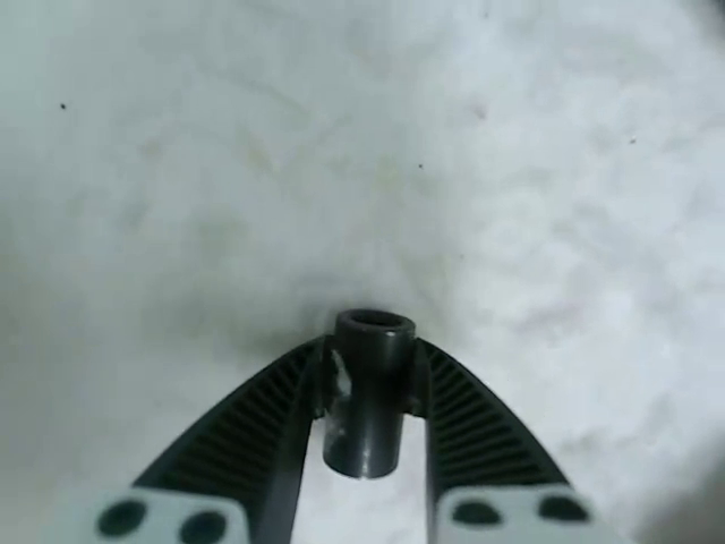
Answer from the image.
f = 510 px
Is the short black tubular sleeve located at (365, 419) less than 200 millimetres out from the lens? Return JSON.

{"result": true}

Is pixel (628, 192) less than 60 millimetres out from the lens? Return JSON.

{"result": false}

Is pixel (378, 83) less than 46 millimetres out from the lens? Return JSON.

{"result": false}

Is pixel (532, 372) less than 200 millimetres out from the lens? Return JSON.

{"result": true}

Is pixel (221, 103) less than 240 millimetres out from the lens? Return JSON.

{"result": true}

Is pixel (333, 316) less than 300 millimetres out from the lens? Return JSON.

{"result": true}

